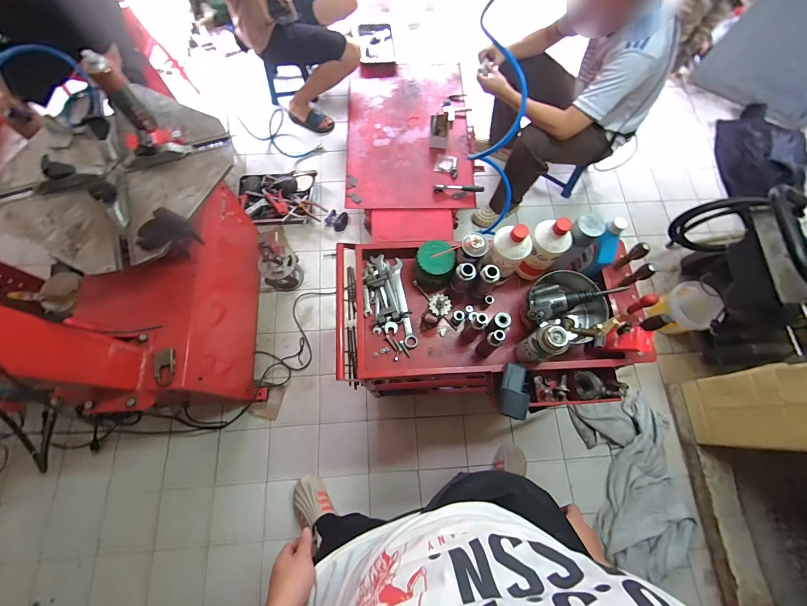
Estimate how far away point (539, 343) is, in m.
0.776
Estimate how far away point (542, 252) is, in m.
0.823
